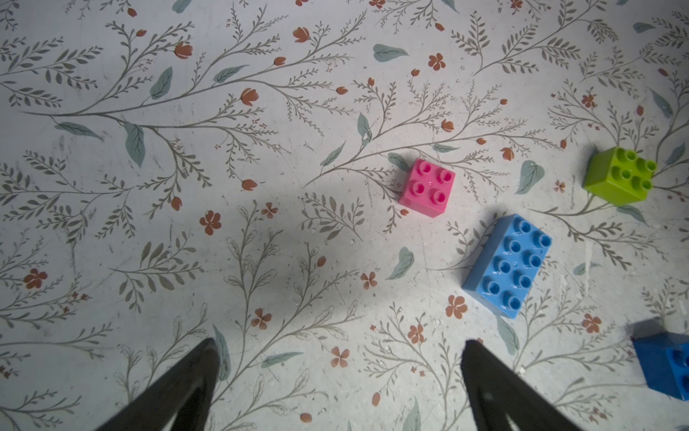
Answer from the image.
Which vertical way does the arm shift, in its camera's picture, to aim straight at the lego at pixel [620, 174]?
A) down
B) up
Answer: B
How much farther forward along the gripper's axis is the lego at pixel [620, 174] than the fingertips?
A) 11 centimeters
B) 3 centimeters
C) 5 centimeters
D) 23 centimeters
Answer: A
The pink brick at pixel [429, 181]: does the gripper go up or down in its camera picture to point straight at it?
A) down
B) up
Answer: B
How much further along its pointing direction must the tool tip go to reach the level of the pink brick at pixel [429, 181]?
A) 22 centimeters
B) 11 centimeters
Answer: B
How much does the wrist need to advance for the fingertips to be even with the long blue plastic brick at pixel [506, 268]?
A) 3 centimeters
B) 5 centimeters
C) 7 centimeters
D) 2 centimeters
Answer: C
